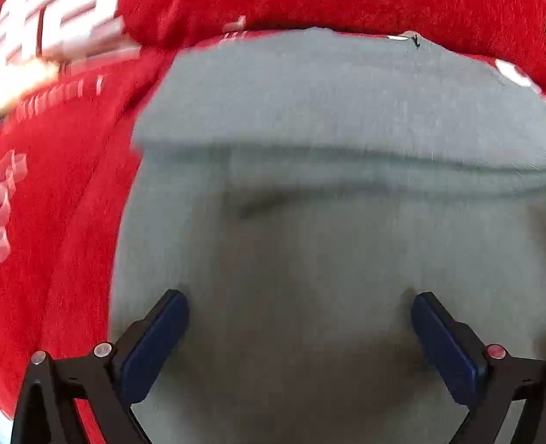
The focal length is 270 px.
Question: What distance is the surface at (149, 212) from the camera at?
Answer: 135 mm.

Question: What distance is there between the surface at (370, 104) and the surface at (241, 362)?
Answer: 173 mm.

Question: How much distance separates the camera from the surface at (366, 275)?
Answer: 116 mm.

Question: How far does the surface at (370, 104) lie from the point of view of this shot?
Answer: 163 mm.

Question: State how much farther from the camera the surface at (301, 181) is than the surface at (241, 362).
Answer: 31 mm.

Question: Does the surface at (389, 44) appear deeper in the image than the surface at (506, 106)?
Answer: Yes.

